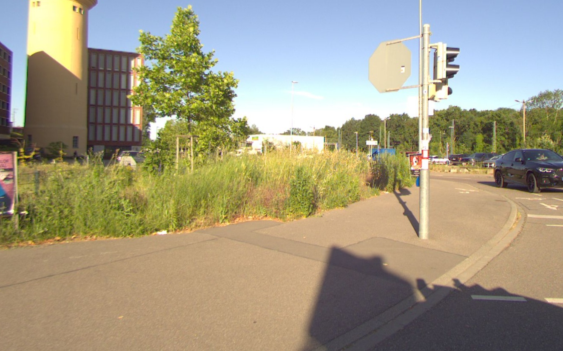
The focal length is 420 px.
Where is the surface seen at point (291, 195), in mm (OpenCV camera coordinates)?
(208, 374, 8371)

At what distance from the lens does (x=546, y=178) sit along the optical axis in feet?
49.0

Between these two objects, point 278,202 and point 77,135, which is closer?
point 278,202

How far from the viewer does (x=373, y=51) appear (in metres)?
7.48

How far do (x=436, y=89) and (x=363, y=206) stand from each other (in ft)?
11.7

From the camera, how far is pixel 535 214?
9102 millimetres

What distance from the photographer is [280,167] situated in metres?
11.5

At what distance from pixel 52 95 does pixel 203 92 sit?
210 ft

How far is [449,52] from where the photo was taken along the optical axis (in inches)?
251

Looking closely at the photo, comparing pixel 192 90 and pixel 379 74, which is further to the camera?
pixel 192 90

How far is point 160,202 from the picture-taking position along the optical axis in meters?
7.32

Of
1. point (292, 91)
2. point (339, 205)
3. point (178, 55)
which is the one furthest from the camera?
point (292, 91)

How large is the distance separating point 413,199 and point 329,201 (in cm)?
271

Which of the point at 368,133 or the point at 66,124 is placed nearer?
the point at 368,133

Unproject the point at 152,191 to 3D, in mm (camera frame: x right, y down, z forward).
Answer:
(-2446, 271, 8323)

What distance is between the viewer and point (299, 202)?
8.30 meters

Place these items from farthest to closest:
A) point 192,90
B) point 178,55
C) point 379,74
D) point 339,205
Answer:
point 192,90 → point 178,55 → point 339,205 → point 379,74

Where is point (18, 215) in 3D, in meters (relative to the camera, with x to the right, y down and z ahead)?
(-3.91, 0.56, 6.72)

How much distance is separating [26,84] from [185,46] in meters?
66.8

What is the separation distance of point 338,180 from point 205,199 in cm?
383

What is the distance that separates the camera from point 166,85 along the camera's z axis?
15.8 metres

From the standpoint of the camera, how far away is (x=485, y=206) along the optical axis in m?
9.70

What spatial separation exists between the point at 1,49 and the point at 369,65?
9362 centimetres
